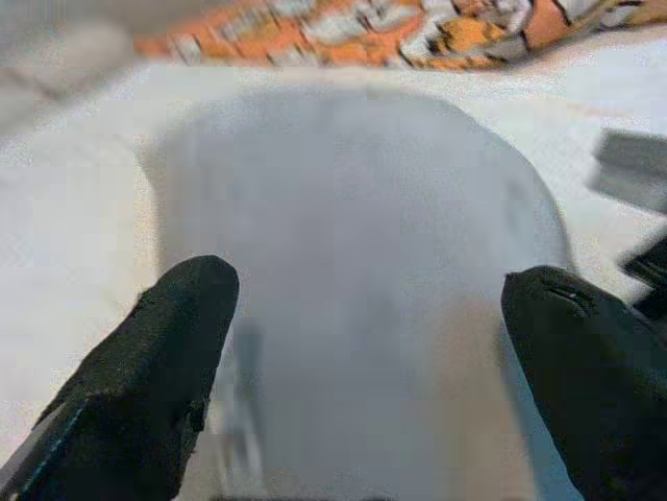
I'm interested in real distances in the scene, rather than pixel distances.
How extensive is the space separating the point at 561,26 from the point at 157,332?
2.197ft

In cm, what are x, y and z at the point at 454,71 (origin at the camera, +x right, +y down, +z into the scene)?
(16.0, -25.3, 58.3)

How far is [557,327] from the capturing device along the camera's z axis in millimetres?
80

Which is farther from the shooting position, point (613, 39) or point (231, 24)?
point (231, 24)

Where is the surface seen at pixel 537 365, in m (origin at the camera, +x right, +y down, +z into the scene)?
(0.040, 0.022, 0.085)

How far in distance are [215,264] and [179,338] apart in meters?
0.028

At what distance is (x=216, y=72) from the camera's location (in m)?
0.809

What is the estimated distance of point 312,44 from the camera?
2.579 feet

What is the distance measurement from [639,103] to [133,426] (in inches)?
21.14

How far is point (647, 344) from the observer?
0.067m

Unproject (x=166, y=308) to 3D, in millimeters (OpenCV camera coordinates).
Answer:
(-31, 10, 75)

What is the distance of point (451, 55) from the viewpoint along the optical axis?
1.994ft

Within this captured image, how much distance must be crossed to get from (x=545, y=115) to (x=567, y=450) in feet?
1.520

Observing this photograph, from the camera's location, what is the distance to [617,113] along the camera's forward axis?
434 mm

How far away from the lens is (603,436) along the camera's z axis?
68 mm

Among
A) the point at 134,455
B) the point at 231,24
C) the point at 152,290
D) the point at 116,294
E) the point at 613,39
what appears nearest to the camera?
the point at 134,455

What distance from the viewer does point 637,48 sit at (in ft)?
1.651

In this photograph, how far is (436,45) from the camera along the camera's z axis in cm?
63.9

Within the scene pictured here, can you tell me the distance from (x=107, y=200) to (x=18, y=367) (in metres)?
0.242

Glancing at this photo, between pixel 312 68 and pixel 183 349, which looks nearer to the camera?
pixel 183 349

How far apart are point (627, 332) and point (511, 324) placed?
0.032m

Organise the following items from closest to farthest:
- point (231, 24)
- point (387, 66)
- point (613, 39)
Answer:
point (613, 39)
point (387, 66)
point (231, 24)

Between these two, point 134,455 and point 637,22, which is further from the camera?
point 637,22
